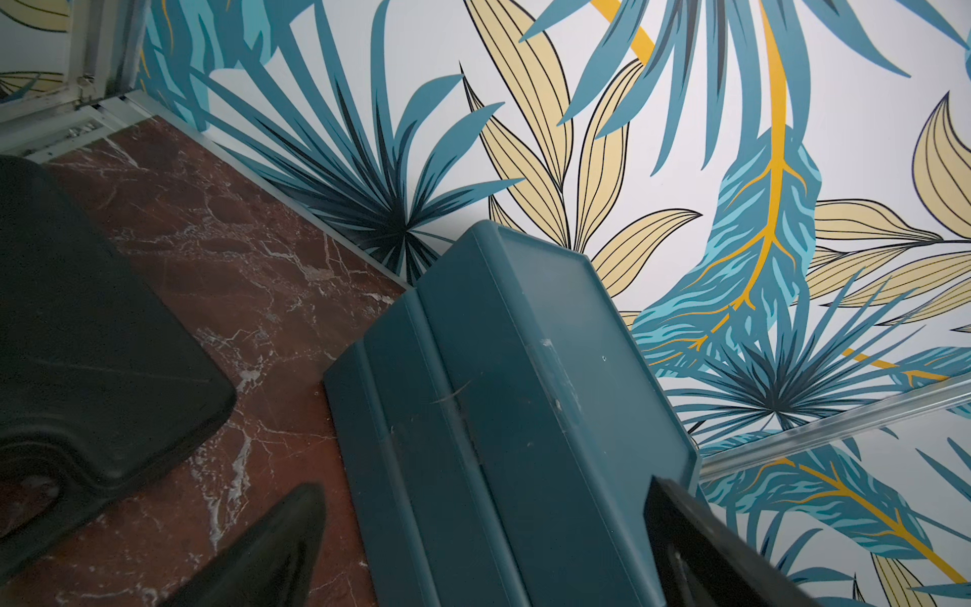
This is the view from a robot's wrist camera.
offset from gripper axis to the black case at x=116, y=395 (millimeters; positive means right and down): [-191, 32]
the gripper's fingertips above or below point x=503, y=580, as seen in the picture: above
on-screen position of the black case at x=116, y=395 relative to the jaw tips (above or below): above
